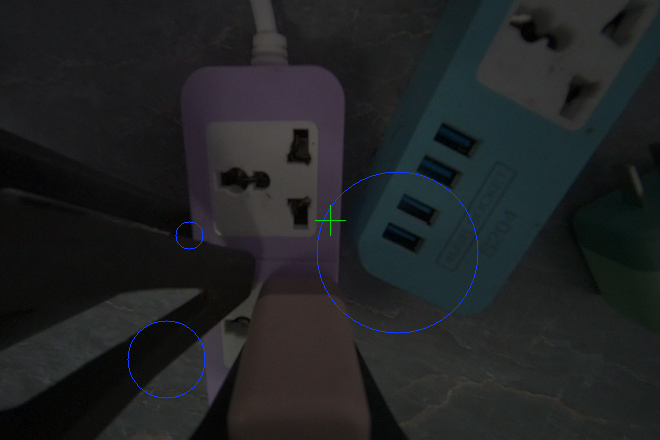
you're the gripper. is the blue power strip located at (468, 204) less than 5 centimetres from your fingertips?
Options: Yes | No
No
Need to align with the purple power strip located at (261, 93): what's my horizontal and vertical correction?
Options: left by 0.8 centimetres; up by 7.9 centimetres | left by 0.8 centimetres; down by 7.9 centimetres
left by 0.8 centimetres; up by 7.9 centimetres
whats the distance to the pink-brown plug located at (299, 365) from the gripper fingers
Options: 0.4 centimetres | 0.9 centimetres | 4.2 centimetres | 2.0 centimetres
4.2 centimetres
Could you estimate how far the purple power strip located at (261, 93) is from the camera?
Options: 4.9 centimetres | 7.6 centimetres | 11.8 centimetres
7.6 centimetres
